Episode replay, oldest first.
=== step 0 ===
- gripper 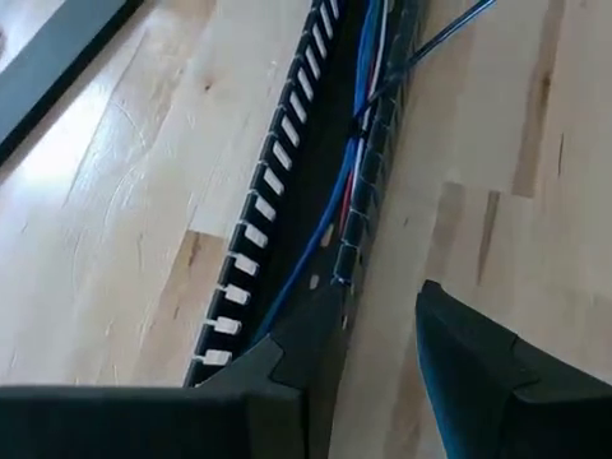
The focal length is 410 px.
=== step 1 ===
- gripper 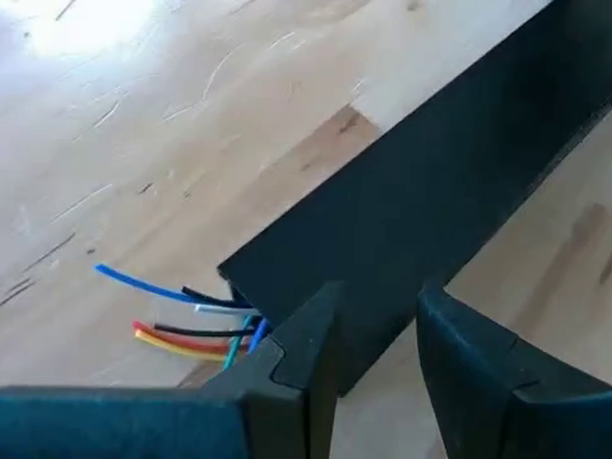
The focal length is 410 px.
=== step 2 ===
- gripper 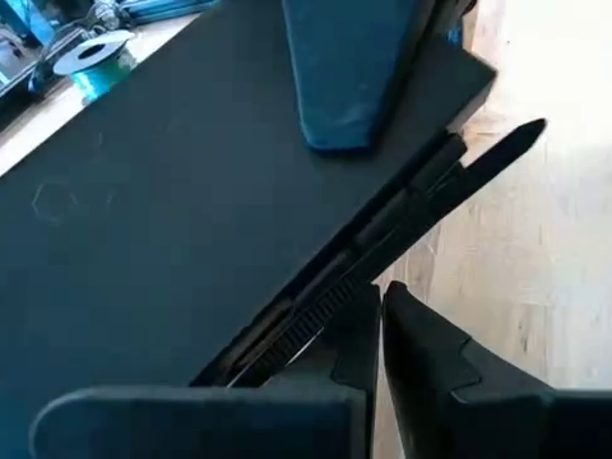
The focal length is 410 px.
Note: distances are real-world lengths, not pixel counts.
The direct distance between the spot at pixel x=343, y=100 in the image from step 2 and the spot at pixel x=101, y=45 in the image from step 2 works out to 37 cm.
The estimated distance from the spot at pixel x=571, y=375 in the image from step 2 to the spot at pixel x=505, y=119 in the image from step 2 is 12 cm.
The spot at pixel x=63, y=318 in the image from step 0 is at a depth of 24 cm.
